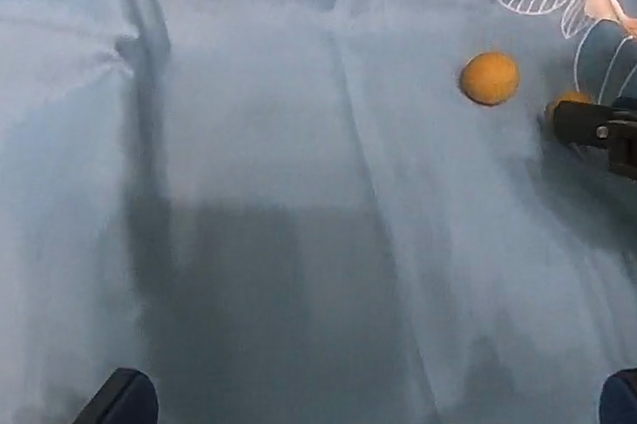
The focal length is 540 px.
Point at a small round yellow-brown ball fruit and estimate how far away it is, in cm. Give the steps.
Position in the image: (492, 76)
Edges: (472, 59), (510, 97)
Span in the image = sqrt((510 - 472)^2 + (97 - 59)^2) = 54 px
Actual span: about 2.6 cm
Distance = focal length * actual span / span in the image = 540 * 2.6 / 54 = 26.0 cm
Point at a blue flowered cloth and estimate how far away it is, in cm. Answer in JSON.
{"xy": [105, 91], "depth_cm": 15.9}
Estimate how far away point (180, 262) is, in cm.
16.7
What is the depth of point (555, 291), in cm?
20.8
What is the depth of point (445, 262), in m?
0.20
